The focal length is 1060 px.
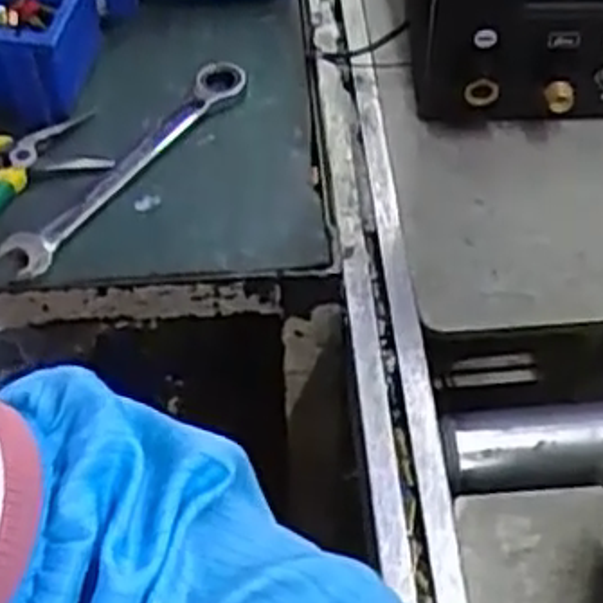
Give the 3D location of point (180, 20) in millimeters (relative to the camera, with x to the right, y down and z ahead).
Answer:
(-85, -197, 732)

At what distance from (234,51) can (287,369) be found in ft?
0.744

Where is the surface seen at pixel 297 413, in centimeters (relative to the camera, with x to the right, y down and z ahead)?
(-0.2, 7.3, 70.1)

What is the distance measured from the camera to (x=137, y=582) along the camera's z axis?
0.283m

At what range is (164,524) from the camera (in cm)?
29.7

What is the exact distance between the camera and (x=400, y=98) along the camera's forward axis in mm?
718

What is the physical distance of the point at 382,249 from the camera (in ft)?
2.118

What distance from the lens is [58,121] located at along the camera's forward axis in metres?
0.667

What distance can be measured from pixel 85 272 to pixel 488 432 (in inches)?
9.54

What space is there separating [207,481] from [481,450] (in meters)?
0.293

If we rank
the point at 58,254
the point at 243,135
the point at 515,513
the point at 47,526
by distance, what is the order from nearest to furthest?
1. the point at 47,526
2. the point at 515,513
3. the point at 58,254
4. the point at 243,135

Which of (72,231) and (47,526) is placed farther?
(72,231)

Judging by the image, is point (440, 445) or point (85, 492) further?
point (440, 445)

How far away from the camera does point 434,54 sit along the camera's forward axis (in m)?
0.689

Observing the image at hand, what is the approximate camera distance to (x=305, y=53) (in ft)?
2.341

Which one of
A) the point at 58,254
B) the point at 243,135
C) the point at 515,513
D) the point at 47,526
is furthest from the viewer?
the point at 243,135

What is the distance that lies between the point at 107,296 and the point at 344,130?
202 millimetres

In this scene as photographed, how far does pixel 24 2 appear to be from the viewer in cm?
70.2

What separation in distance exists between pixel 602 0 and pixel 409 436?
0.287 meters

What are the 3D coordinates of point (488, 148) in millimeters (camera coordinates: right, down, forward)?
(122, -100, 686)

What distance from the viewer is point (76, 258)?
605mm

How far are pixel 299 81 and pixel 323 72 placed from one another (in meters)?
0.031

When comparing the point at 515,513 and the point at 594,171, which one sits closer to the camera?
the point at 515,513
